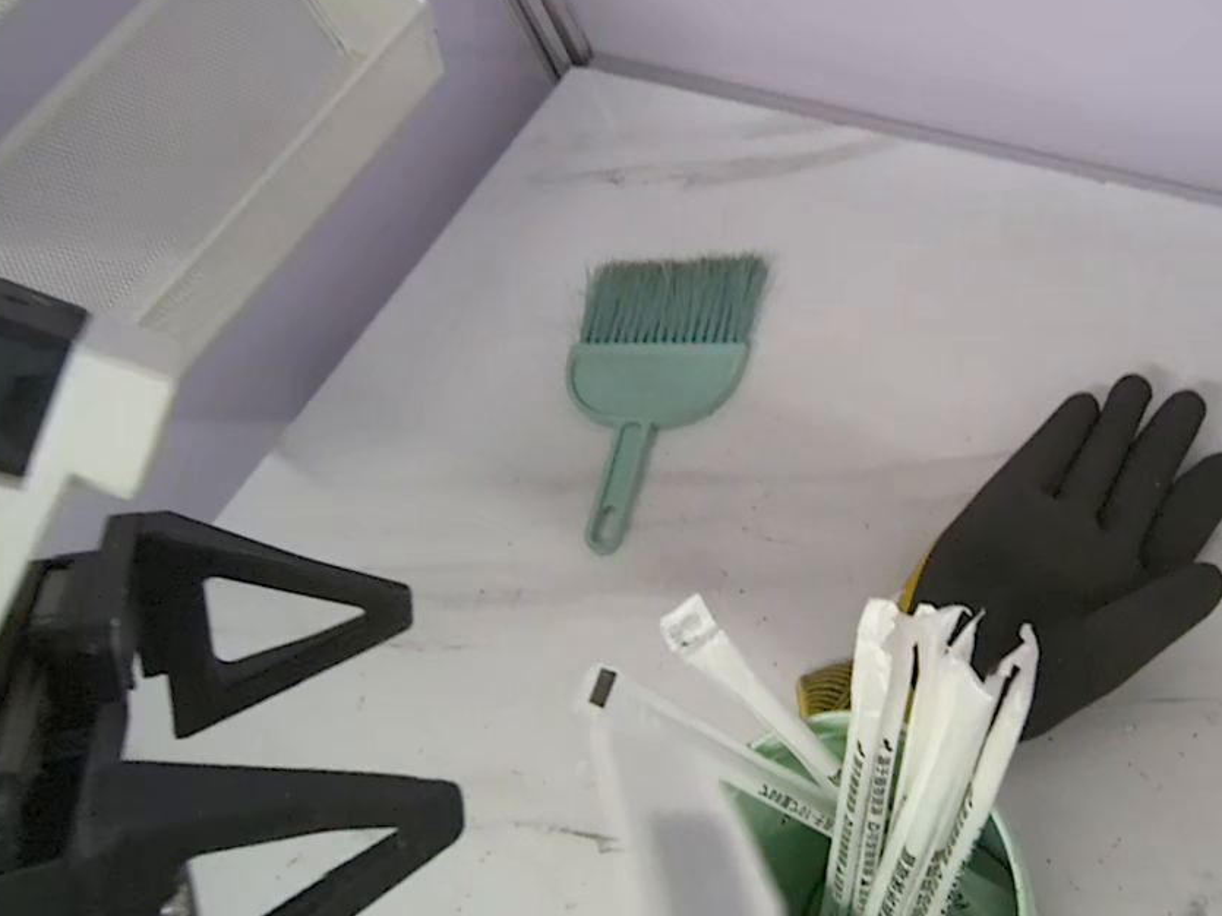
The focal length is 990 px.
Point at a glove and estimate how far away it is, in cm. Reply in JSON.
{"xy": [1070, 546], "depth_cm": 45.2}
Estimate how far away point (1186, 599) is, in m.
0.412
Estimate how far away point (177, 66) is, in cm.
57.3
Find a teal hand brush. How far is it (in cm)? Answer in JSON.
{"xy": [660, 351], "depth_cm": 60.5}
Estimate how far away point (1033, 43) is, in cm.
56.2
